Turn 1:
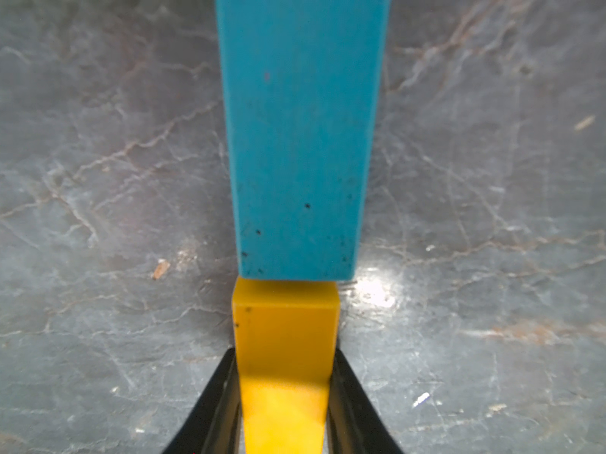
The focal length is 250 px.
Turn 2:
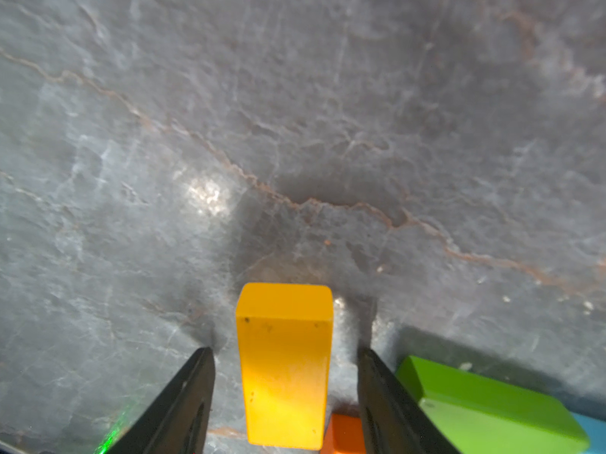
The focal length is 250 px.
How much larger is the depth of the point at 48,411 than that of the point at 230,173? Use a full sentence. The distance from the camera to the point at 48,411 exceeds that to the point at 230,173 by 4.6cm.
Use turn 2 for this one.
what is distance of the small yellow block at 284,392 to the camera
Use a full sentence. The small yellow block at 284,392 has a depth from the camera of 8.6cm.
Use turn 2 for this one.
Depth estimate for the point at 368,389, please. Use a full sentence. The z-distance from the camera to the point at 368,389 is 7.6cm.
